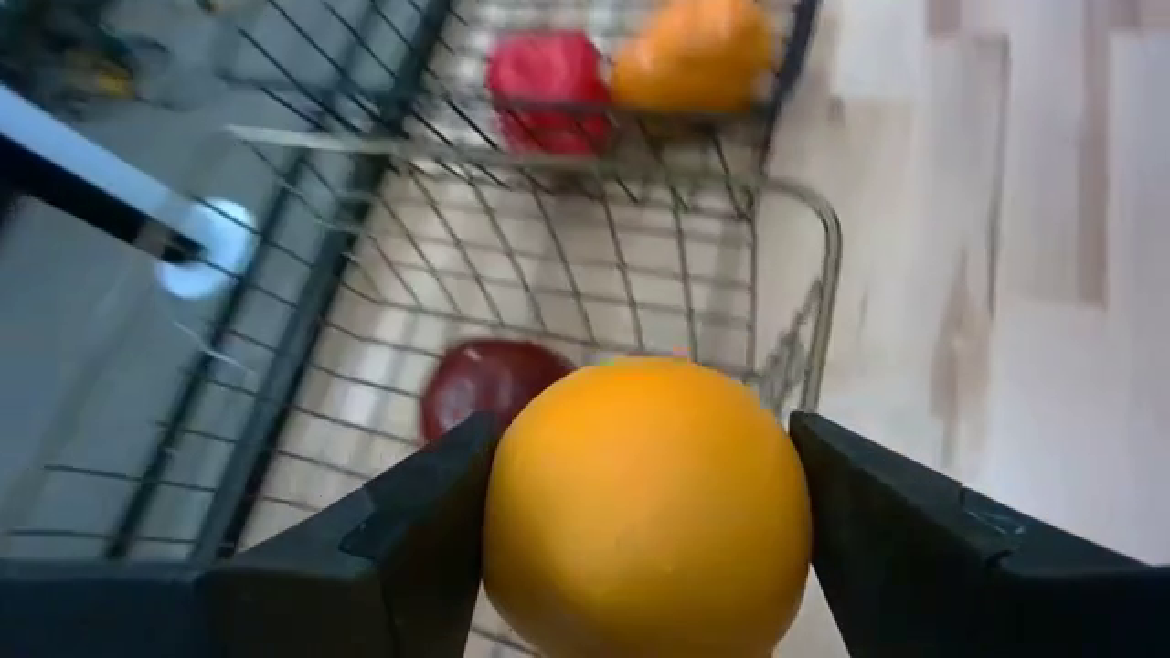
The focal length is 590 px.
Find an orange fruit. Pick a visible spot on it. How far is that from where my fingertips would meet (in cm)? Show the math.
Where the fingertips would meet: at (645, 437), depth ~ 11.0 cm
Orange fruit: at (648, 523), depth ~ 7.5 cm
Ahead = object depth - fingertip depth = 7.5 - 11.0 = -3.5 cm
Right of the fingertips ~ -0.3 cm
Down from the fingertips ~ 0.5 cm
Total distance = sqrt(ahead**2 + right**2 + down**2) = sqrt((-3.5)**2 + (-0.3)**2 + 0.5**2) = 3.5 cm
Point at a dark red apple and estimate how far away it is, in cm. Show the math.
Position in the image: (494, 373)
Edges: (423, 396), (572, 366)
Size in the image = sqrt((572 - 423)**2 + (396 - 366)**2) = 152 px
Actual size ~ 6.6 cm
Depth = focal length * actual size / size in the image = 590 * 6.6 / 152 = 25.6 cm
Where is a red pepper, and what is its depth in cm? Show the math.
Position in the image: (542, 63)
Edges: (490, 93), (607, 93)
Size in the image = 607 - 490 = 117 px
Actual size ~ 6.2 cm
Depth = focal length * actual size / size in the image = 590 * 6.2 / 117 = 31.3 cm
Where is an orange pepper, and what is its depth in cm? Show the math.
Position in the image: (691, 64)
Edges: (616, 55), (772, 55)
Size in the image = 772 - 616 = 156 px
Actual size ~ 8.4 cm
Depth = focal length * actual size / size in the image = 590 * 8.4 / 156 = 31.8 cm
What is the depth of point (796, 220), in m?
0.314
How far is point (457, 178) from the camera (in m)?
0.385
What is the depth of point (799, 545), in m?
0.084
